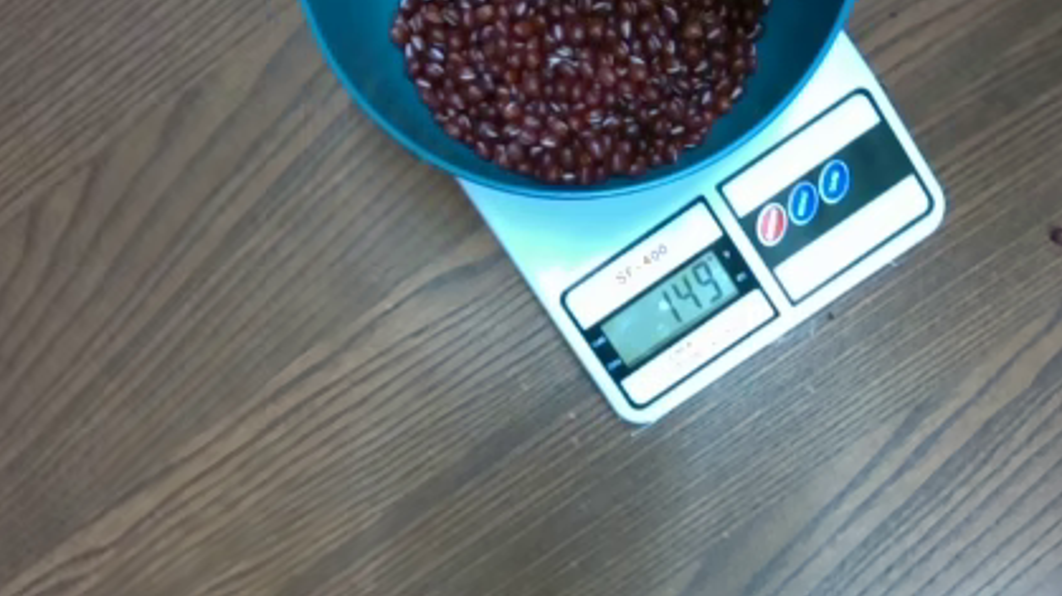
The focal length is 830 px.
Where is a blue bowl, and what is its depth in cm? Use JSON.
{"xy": [797, 21], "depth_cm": 26.7}
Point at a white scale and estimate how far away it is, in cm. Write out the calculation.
Pixel: (678, 272)
Edges: (546, 310), (881, 91)
Apparent size = √((881 − 546)² + (310 − 91)²) = 400 px
Physical size ≈ 15.4 cm
Depth = focal length × physical size / apparent size = 830 × 15.4 / 400 = 32.0 cm
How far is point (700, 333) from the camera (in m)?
0.323
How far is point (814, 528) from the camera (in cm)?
34.1
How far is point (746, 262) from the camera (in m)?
0.319
